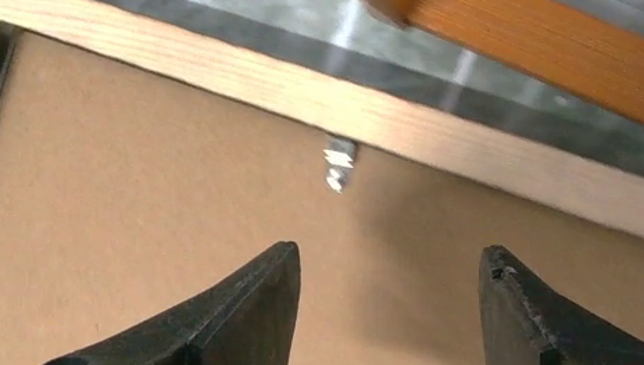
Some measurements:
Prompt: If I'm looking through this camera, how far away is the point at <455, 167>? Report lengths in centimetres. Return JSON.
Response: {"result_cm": 16.3}

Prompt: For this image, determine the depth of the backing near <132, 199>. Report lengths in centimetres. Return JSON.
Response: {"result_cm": 20.2}

